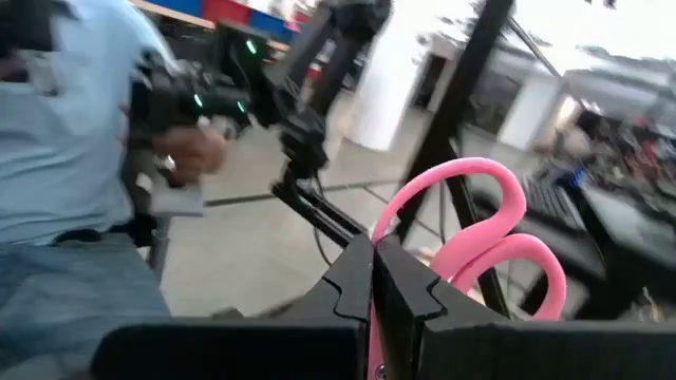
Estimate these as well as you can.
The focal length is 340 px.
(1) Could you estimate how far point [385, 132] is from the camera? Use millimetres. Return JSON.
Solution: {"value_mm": 4212}
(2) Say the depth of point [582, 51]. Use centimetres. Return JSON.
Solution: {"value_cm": 436.3}
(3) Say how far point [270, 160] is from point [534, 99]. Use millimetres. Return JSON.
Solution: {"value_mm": 3863}
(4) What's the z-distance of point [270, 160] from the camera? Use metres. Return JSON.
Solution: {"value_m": 3.194}
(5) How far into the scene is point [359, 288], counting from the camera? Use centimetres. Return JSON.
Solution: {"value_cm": 7.0}
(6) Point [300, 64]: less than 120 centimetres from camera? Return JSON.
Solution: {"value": true}
